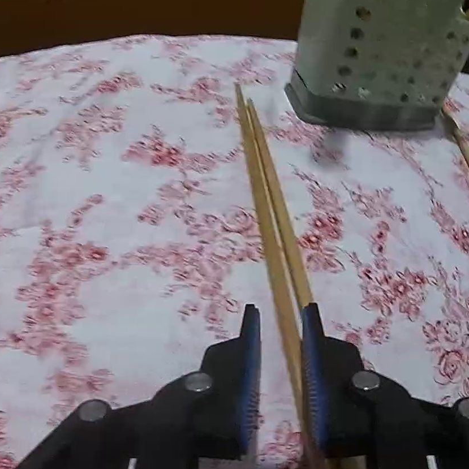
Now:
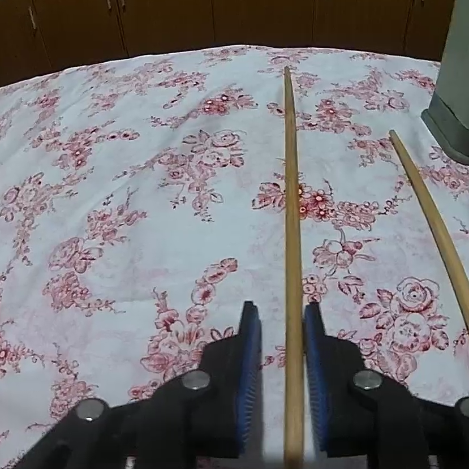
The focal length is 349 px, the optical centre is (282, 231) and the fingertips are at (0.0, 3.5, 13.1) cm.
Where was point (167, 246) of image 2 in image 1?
[55, 189]
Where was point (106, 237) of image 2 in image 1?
[14, 186]
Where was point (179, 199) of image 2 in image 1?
[69, 156]
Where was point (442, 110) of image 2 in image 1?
[296, 80]
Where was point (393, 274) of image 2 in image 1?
[222, 204]
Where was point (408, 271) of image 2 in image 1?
[235, 202]
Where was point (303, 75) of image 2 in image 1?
[188, 59]
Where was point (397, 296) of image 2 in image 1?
[221, 220]
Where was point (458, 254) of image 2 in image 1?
[282, 189]
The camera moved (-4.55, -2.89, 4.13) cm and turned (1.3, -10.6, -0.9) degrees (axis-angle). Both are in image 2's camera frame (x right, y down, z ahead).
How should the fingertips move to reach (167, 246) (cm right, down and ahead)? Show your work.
In image 1: (55, 189)
Lens distortion: too large to triangulate
Depth ~ 15.0 cm
Right of the camera ~ -5.1 cm
Down from the camera ~ 0.7 cm
From the fingertips = (right, down, depth) - fingertips = (-5.1, 0.7, 15.0) - (0.0, 3.5, 13.1) = (-5.1, -2.8, 1.9) cm
If I closed now, would that point be between the fingertips? no
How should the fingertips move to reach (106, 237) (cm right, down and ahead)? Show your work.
In image 1: (14, 186)
Lens distortion: too large to triangulate
Depth ~ 15.1 cm
Right of the camera ~ -8.4 cm
Down from the camera ~ 0.3 cm
From the fingertips = (right, down, depth) - fingertips = (-8.4, 0.3, 15.1) - (0.0, 3.5, 13.1) = (-8.4, -3.2, 2.0) cm
If I closed now, would that point be between the fingertips? no
